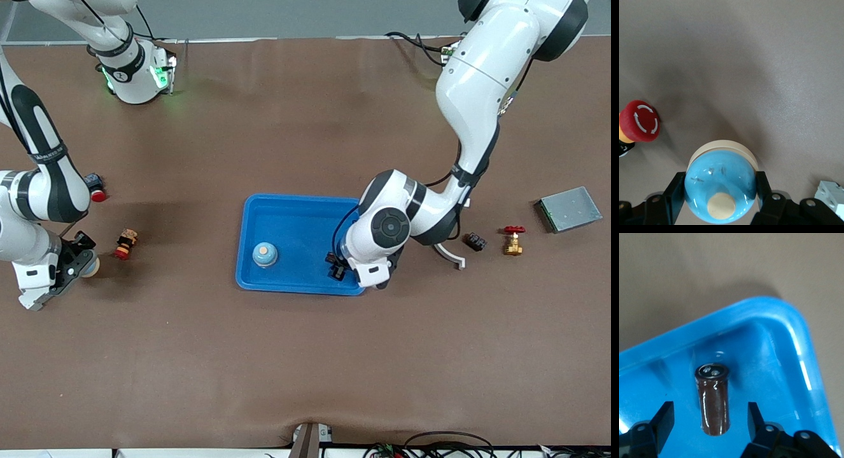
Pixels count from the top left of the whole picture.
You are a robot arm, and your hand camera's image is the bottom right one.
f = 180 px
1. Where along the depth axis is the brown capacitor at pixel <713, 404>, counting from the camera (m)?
Depth: 0.154 m.
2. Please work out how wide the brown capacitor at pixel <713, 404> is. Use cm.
It's about 2.5 cm across.
